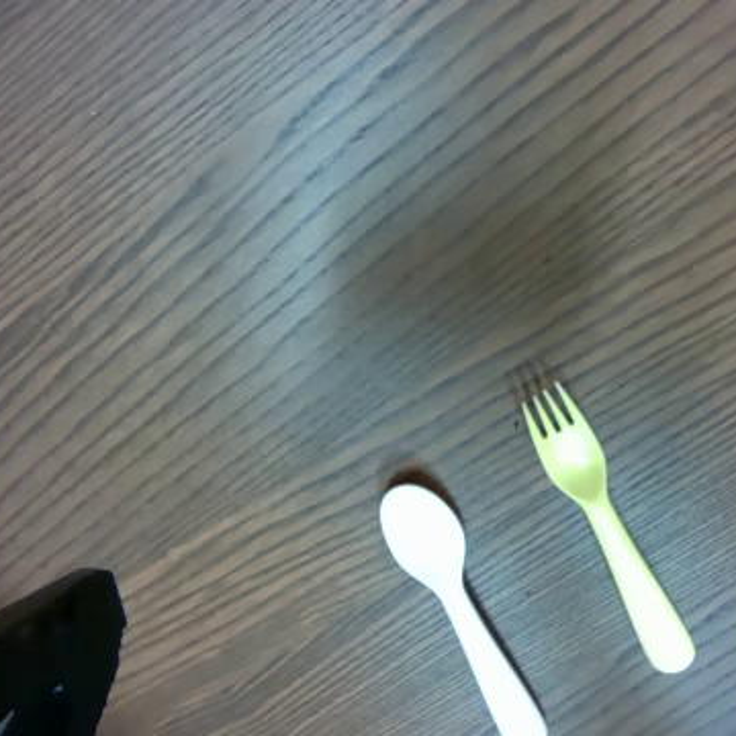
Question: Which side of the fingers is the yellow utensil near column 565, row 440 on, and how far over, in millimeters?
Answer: 58 mm right

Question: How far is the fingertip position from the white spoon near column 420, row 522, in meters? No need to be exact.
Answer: 0.20 m

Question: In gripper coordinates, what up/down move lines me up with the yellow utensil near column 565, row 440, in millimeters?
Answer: 74 mm down

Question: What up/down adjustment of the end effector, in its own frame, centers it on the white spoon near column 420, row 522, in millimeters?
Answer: 112 mm down

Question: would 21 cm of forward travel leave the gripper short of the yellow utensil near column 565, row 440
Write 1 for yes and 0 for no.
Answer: 0

